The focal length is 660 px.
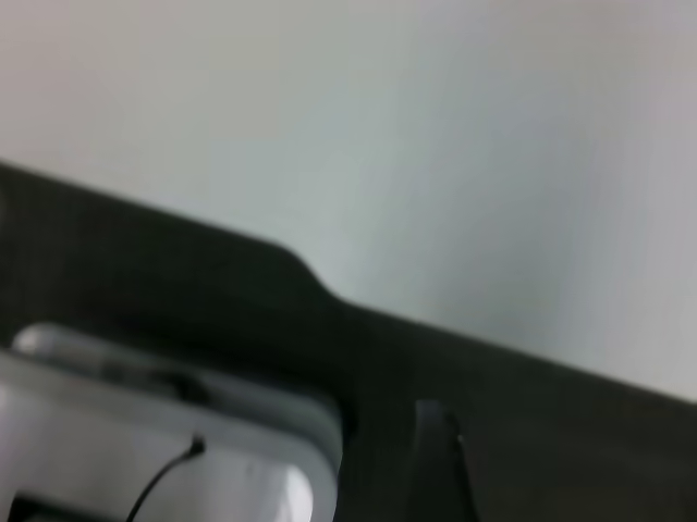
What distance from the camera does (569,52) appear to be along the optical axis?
45.9cm

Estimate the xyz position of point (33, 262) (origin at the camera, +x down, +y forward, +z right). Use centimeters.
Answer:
(-0.3, 48.0, -22.2)

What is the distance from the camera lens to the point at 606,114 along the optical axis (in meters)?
0.462

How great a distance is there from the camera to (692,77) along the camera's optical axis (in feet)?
1.504

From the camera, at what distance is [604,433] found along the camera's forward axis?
478mm

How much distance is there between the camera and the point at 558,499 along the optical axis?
48.2cm

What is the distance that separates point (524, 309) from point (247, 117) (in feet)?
0.782

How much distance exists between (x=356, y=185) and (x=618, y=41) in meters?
0.203

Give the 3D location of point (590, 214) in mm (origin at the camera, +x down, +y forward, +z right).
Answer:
(-36, 467, 174)

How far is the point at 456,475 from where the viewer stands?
0.095m

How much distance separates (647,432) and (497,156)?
22.5cm

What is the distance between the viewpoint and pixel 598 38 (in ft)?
1.502

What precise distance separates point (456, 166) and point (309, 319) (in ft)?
0.494

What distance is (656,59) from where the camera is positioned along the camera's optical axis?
45.8 cm

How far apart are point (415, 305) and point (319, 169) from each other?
0.390ft

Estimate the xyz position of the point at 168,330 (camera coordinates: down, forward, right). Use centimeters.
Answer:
(4.6, 47.8, -12.5)

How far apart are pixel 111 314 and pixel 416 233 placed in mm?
226

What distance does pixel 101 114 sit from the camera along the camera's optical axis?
0.472 meters
